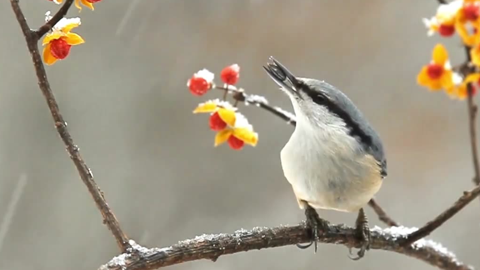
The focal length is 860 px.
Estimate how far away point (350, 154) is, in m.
0.398
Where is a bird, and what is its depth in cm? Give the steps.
Location: (330, 154)
Opposite edges: (273, 58), (362, 256)
Apparent span = √((362 − 273)² + (256 − 58)²) = 217 px
Real span ≈ 10.0 cm
Depth = focal length × real span / apparent span = 860 × 10.0 / 217 = 39.6 cm
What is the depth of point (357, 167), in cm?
39.5
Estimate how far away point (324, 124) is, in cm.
39.8
